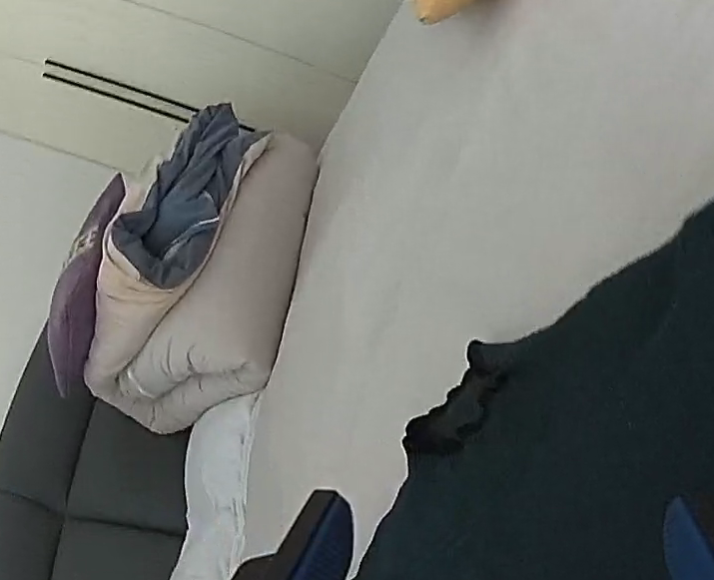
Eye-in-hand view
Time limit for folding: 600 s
what is distance of the surface at <408, 386> to the camera
No need to be exact. Answer in a sentence.

Looking through the camera, the surface at <408, 386> is about 0.5 m away.

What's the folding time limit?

600 s

The garment at pixel <653, 426> — depth? No need to be exact. Answer in a sentence.

The range from the camera to the garment at pixel <653, 426> is 0.2 m.

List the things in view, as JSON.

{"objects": ["bed", "folded quilt", "purple pillow", "dark garment", "grey headboard", "white pillow", "pale cabinet", "gripper fingers"]}

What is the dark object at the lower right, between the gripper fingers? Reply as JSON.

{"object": "dark garment"}

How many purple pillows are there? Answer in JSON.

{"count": 1}

